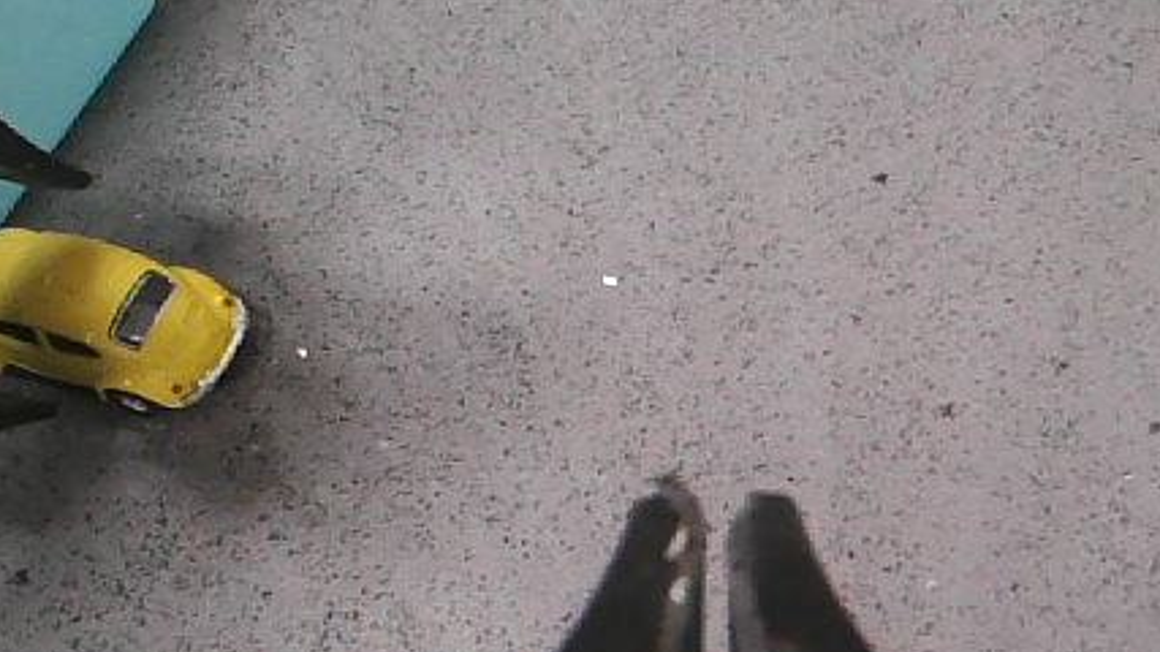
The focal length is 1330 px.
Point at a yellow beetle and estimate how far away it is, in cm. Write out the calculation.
Position in the image: (55, 305)
Edge pixels: (80, 384), (118, 248)
Size in pixels = sqrt((118 - 80)**2 + (384 - 248)**2) = 141 px
Actual size ~ 4.5 cm
Depth = focal length * actual size / size in pixels = 1330 * 4.5 / 141 = 42.4 cm
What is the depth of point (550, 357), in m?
0.43
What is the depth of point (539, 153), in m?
0.49
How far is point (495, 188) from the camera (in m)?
0.48
